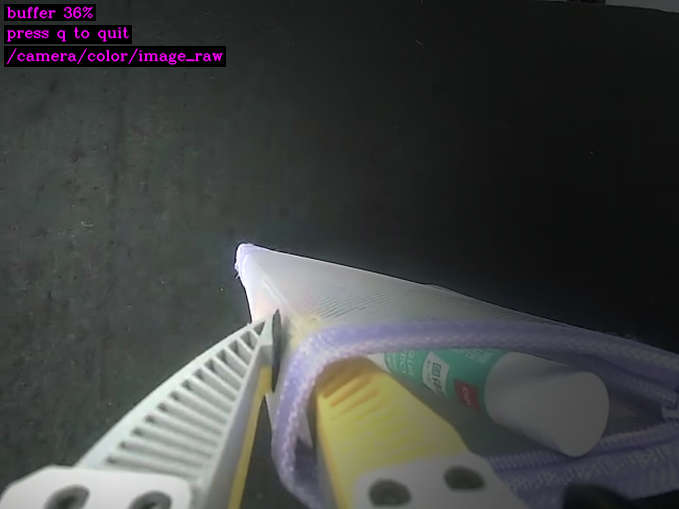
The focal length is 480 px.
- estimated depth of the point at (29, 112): 13.2 inches
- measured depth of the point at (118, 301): 12.3 inches
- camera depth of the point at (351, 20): 14.5 inches
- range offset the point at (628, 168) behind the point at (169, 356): 2.0 inches
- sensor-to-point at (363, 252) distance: 13.0 inches
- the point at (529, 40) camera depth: 14.8 inches
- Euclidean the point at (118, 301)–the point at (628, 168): 14.7 inches
